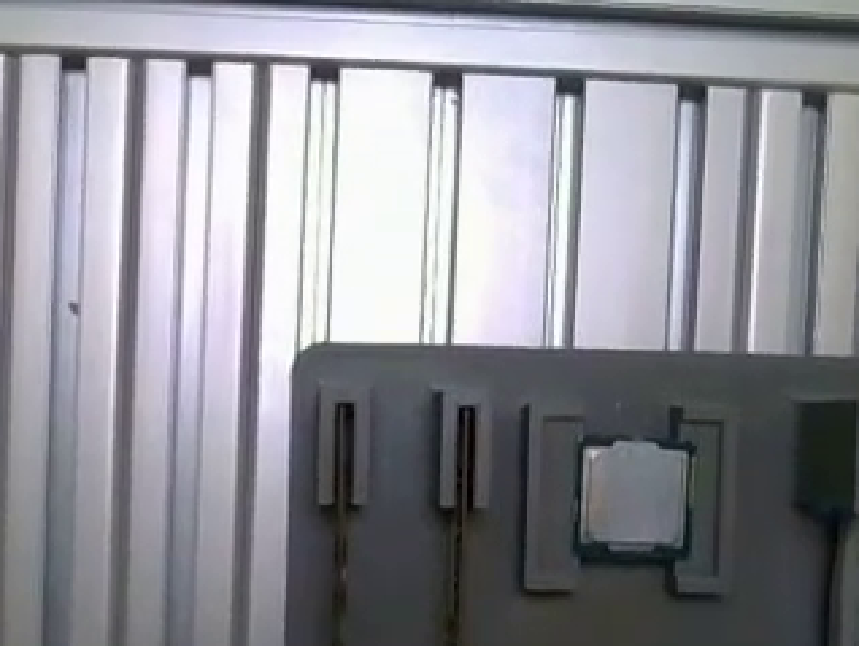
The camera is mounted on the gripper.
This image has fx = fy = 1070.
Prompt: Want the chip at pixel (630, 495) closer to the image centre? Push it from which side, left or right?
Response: Right

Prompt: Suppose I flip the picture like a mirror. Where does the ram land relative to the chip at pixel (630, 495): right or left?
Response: Right

